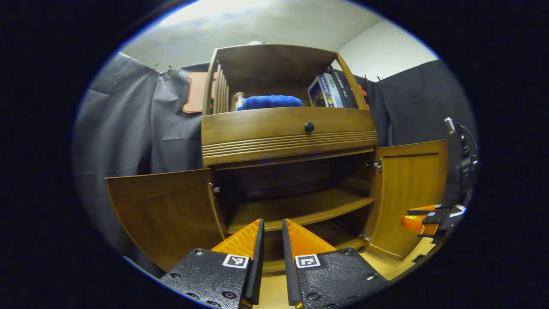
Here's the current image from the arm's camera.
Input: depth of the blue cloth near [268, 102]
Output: Depth: 371 millimeters.
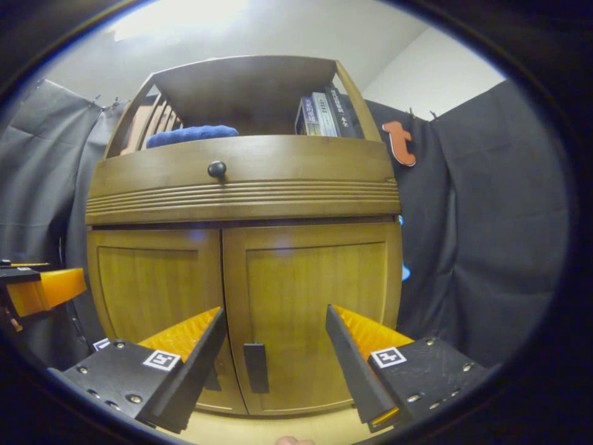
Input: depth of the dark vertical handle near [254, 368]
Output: Depth: 191 millimeters.
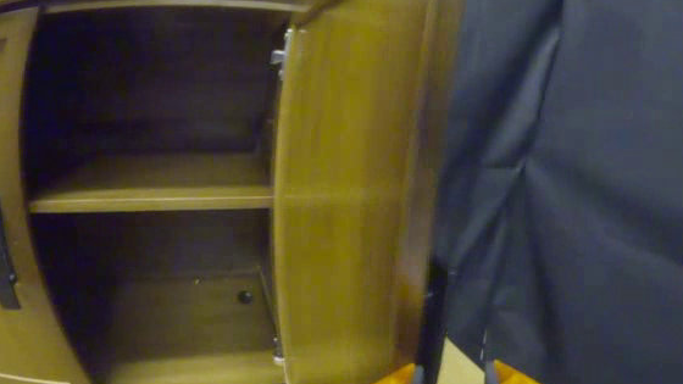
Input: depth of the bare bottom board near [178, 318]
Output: Depth: 613 millimeters.
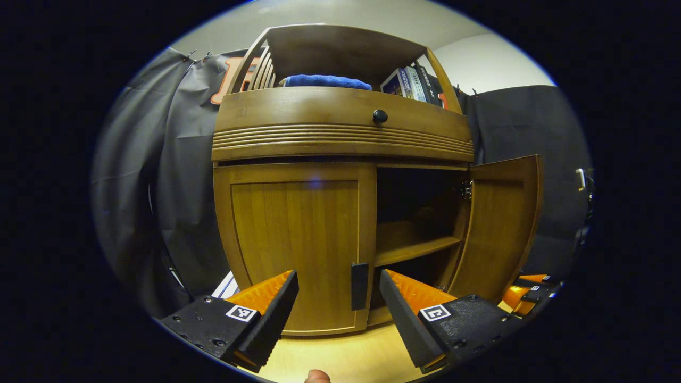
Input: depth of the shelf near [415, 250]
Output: Depth: 326 millimeters.
